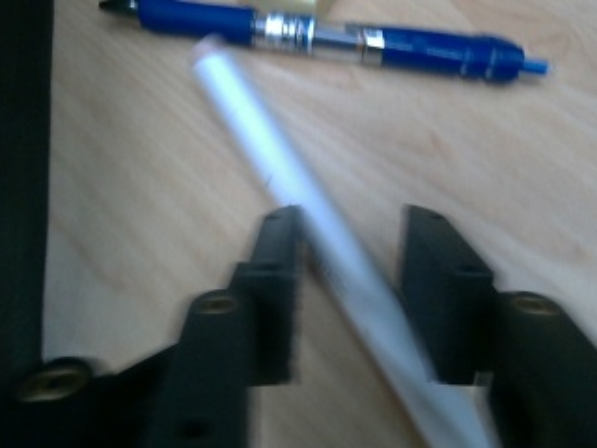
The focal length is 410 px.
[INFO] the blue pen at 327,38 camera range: 129mm.
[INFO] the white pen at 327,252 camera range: 109mm.
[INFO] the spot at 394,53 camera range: 127mm.
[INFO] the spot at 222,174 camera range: 123mm.
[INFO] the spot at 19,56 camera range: 138mm.
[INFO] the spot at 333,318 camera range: 108mm.
